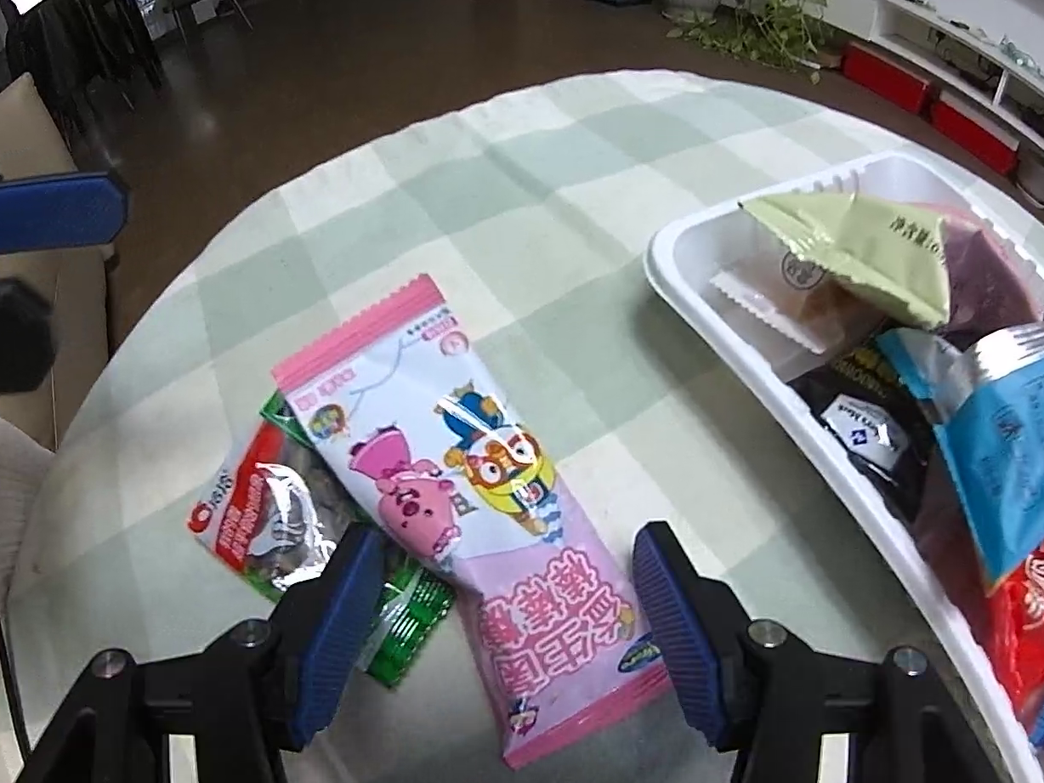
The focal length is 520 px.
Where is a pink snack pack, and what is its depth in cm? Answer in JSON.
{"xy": [398, 402], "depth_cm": 12.9}
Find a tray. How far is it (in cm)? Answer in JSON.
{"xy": [690, 248], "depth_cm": 16.3}
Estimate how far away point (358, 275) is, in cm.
20.7
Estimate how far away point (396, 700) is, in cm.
11.9
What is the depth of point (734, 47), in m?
1.423
